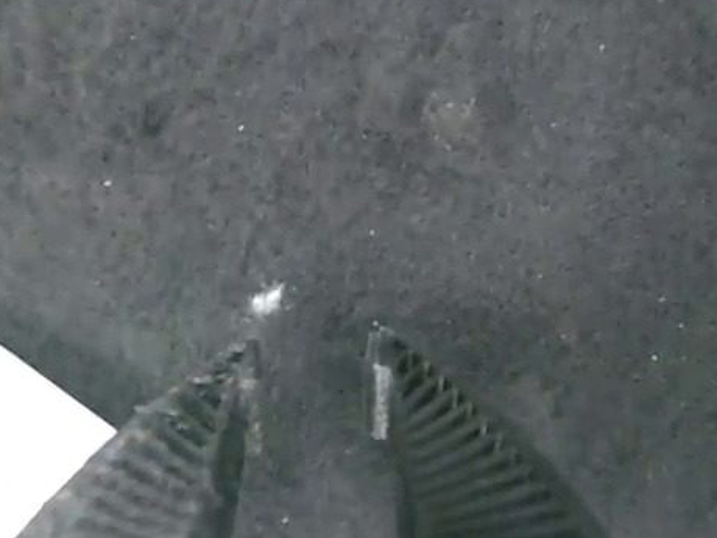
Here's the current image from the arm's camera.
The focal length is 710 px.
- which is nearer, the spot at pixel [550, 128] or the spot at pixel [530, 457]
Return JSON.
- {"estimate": "spot at pixel [530, 457]"}
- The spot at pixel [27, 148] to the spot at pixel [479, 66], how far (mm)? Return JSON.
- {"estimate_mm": 83}
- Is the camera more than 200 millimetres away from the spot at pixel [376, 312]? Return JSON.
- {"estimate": false}
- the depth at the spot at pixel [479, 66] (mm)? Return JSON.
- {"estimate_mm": 131}
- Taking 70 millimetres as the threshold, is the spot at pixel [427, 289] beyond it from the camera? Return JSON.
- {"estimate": true}
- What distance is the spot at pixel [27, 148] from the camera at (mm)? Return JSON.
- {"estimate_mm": 125}
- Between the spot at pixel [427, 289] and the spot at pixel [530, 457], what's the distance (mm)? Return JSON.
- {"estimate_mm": 44}
